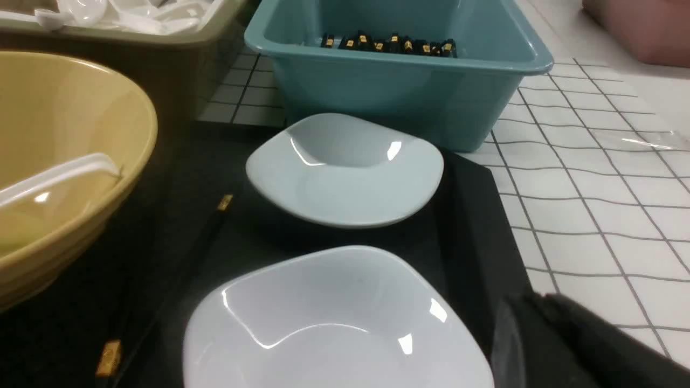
**Question:** What's the length of the vector from point 281,307 to point 363,177? Give it in centimeters. Answer in JSON.
**Answer:** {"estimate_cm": 14.9}

**Question:** From this vantage point, how far off is point 281,307? Give it in centimeters. Answer in JSON.
**Answer:** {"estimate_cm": 26.3}

**Question:** Tell me the distance from the camera to point 479,346. Give it in centimeters. Answer in JSON.
**Answer:** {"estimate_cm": 23.7}

